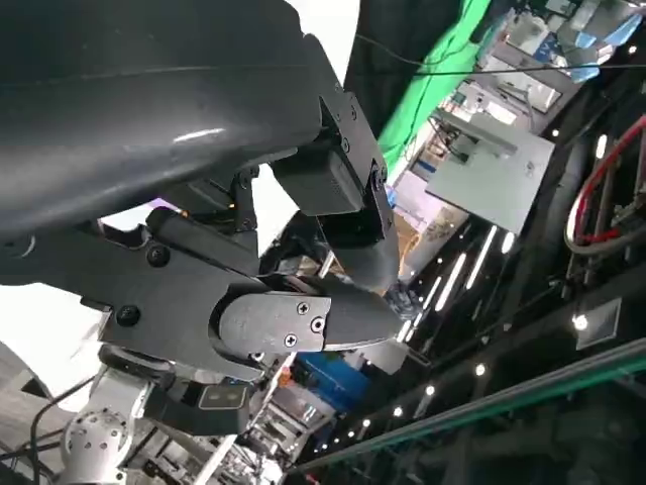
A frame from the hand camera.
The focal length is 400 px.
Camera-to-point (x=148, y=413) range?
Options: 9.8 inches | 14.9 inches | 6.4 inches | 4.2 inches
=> 14.9 inches
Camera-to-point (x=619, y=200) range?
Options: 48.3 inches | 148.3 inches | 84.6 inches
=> 148.3 inches
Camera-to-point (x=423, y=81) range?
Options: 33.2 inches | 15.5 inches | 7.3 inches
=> 33.2 inches
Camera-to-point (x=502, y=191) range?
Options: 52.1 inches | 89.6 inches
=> 52.1 inches
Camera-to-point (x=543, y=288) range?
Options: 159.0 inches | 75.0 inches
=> 159.0 inches
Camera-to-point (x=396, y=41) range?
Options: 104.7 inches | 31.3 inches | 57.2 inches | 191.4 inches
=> 31.3 inches
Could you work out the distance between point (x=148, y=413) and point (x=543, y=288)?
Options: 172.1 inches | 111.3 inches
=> 172.1 inches
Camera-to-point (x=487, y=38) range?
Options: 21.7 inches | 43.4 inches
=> 43.4 inches
